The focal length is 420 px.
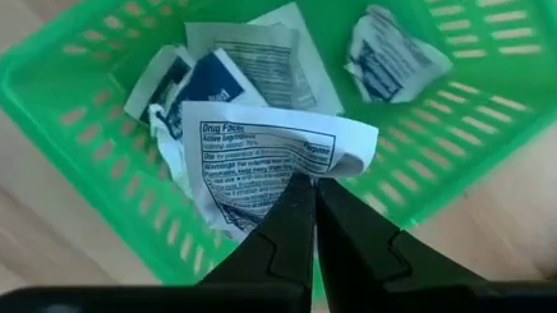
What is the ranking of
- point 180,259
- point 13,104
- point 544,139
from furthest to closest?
point 544,139, point 180,259, point 13,104

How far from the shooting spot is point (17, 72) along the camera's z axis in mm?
107

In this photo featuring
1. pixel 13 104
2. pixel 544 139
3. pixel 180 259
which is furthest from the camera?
pixel 544 139

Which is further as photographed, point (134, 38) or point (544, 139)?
point (544, 139)

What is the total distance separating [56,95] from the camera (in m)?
0.124

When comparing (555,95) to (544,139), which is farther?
(544,139)

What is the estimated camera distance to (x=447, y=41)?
0.176m

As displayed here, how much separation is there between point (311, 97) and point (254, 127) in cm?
6.8

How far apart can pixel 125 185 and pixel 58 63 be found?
42 mm

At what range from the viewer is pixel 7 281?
17.8cm

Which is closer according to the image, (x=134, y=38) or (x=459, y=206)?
(x=134, y=38)

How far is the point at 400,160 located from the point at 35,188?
0.147m

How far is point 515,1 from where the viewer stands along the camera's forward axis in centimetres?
13.8

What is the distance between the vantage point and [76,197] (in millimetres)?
174

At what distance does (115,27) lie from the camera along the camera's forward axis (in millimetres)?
125

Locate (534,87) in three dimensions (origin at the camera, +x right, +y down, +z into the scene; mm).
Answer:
(95, -25, 150)

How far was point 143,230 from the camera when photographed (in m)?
0.129

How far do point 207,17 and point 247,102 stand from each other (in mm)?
41

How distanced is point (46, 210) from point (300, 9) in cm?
13.3

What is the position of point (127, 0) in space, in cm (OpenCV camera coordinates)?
(-4.1, -4.2, 11.0)

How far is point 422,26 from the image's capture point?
178 mm

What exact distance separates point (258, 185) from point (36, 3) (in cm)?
11.1

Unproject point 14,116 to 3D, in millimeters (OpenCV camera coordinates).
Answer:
(-69, -10, 109)
